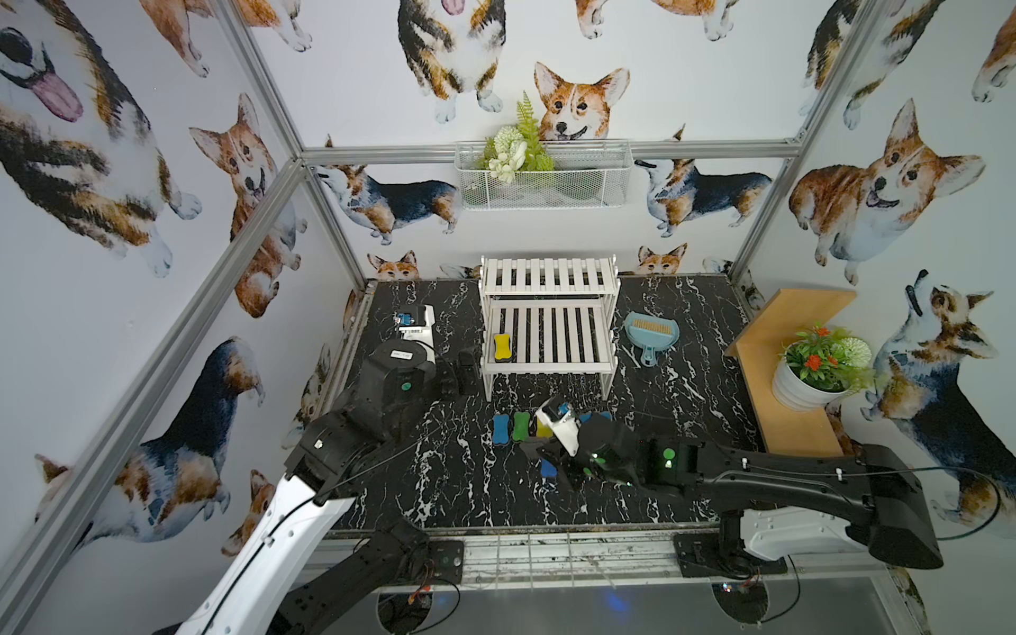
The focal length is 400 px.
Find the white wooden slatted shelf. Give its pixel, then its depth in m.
(542, 316), 0.982 m
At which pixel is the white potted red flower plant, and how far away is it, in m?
(813, 372), 0.777 m
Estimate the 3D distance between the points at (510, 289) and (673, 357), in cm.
50.4
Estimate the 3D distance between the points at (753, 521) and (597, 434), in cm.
32.7
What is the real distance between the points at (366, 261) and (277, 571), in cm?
96.5
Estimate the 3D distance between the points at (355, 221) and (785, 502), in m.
1.132
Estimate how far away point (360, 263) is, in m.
1.224
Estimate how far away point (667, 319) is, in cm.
114.0
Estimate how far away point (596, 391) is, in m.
0.993
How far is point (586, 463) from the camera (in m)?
0.618
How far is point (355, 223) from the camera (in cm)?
111.0
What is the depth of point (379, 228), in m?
1.129
